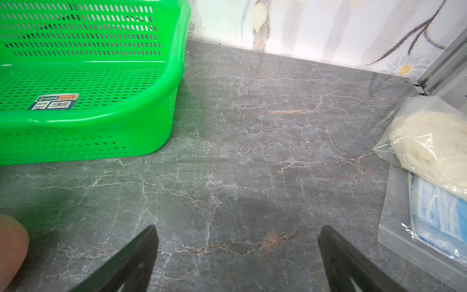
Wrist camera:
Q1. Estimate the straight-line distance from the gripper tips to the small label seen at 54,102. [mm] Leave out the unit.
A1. 334

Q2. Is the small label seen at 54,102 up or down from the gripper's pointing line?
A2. up

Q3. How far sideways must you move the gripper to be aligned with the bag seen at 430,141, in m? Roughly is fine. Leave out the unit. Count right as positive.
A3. 0.21

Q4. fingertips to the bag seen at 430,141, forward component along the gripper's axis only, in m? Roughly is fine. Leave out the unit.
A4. 0.10

